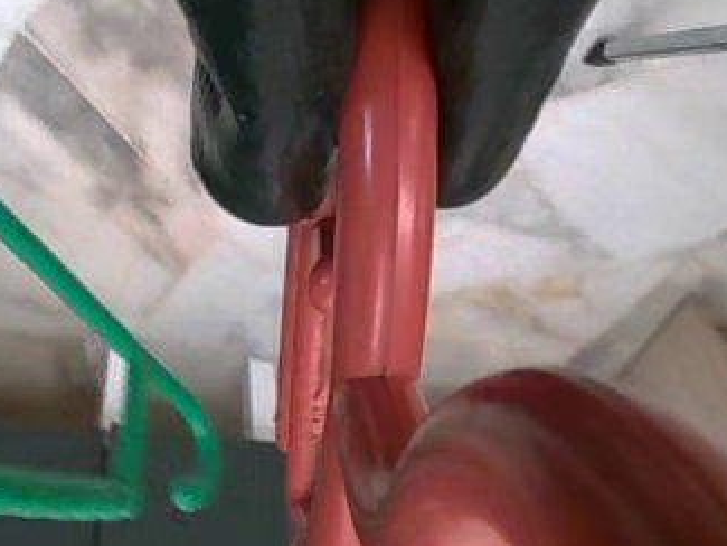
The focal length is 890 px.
(1) How far does the camera sit from the spot at column 593, row 330? I need it in mm. Answer in JSON.
Solution: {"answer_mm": 1292}
(2) Give me the range from the camera to the spot at column 370, row 99. I need it in mm. Answer in JSON.
Solution: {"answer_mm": 72}
(3) What's the z-distance of the spot at column 589, row 66 from the camera? I need it in mm. Answer in JSON.
Solution: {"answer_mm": 972}
